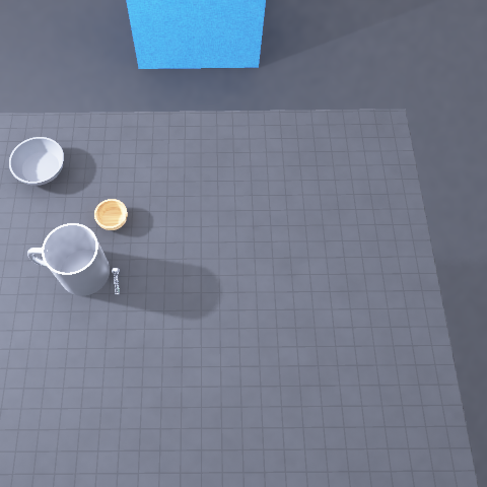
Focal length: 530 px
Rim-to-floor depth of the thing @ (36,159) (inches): 1.0 in
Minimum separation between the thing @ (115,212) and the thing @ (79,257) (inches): 1.4 in
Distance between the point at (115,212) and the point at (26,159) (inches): 8.2 in
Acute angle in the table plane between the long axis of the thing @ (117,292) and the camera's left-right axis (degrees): 81°
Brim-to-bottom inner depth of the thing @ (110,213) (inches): 0.9 in
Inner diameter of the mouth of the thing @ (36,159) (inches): 3.7 in
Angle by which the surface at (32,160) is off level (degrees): 2°
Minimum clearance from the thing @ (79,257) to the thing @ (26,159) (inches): 5.4 in
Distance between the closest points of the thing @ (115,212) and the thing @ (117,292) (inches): 2.8 in
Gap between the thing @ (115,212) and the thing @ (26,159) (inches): 4.0 in
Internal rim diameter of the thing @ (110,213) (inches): 2.0 in
